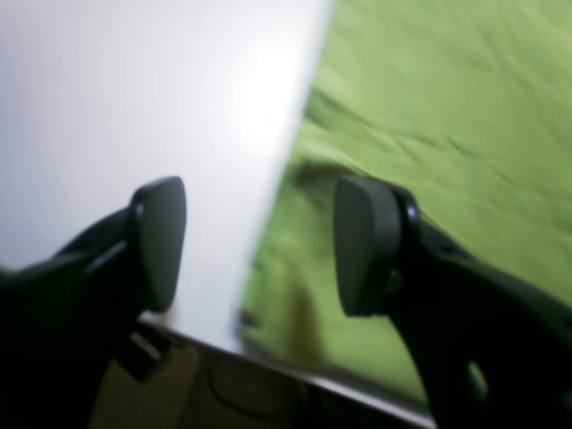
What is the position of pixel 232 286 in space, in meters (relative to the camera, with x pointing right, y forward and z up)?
(-0.027, 0.158, -0.036)

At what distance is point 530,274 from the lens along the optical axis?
6.93 inches

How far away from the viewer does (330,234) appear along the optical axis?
166 millimetres

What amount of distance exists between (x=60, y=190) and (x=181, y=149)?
0.215ft

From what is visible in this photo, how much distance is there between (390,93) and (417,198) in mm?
59

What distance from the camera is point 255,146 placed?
170 mm

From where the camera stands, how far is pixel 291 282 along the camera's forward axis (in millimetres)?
161

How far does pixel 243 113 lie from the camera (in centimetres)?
17.2

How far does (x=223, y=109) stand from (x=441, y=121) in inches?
4.63

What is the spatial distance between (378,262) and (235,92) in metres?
0.130

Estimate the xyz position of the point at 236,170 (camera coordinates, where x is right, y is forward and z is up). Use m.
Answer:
(-0.026, 0.167, 0.023)

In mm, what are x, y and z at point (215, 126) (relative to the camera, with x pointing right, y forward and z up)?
(-37, 170, 47)

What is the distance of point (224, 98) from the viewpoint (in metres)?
0.172

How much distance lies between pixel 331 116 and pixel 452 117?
6.6 centimetres

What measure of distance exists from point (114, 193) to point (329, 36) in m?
0.144

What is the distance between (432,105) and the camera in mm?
182

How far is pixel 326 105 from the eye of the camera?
17.6cm

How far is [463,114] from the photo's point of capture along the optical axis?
0.600ft
